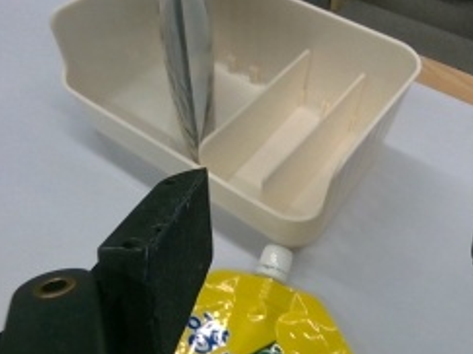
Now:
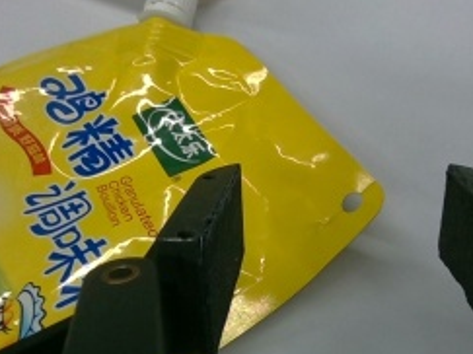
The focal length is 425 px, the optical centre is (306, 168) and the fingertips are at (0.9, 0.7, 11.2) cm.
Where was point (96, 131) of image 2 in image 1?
out of view
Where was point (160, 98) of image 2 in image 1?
[265, 342]
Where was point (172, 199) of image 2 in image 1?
out of view
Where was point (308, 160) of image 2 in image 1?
out of view
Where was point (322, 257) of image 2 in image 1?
out of view
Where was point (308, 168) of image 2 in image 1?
out of view
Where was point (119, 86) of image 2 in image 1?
[239, 329]
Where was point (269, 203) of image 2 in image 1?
out of view
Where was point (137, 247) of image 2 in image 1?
out of view
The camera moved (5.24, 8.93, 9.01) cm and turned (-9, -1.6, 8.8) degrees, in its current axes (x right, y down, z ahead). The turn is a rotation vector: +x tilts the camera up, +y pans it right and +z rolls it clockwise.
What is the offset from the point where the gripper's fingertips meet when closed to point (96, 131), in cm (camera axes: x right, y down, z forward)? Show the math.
Same point in image 1: out of view, so can't triangulate
Depth by eye ≈ 15.6 cm
Right of the camera = (x − centre x) × depth / focal length = (96 − 306) × 15.6 / 425 = -7.7 cm
Down from the camera = (y − centre y) × depth / focal length = (131 − 168) × 15.6 / 425 = -1.4 cm
From the fingertips = (right, down, depth) − fingertips = (-7.7, -1.4, 15.6) − (0.9, 0.7, 11.2) = (-8.6, -2.1, 4.4) cm
Between the fingers? no
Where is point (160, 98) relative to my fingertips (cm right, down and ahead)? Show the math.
Same point in image 1: (265, 342)
Lens distortion: small
Without the rotation = (265, 342) rotated by (9, 1.6, -8.8) degrees = (299, 271)
Shift in y = 271 − 98 = 173 px
Pixels from centre = 271 − 168 = 103 px
Depth = (focal length × move down − pixels from centre × move ahead) / shift = (425 × 8.93 − 103 × 9.01) / 173 = (3795.25 − 928.03) / 173 = 2867.22 / 173 = 16.6 cm
Right of the camera = (x − centre x) × depth / focal length = (160 − 306) × 16.6 / 425 = -5.7 cm
Down from the camera = (y − centre y) × depth / focal length = (98 − 168) × 16.6 / 425 = -2.7 cm
From the fingertips = (right, down, depth) − fingertips = (-5.7, -2.7, 16.6) − (0.9, 0.7, 11.2) = (-6.6, -3.4, 5.4) cm
Between the fingers? no
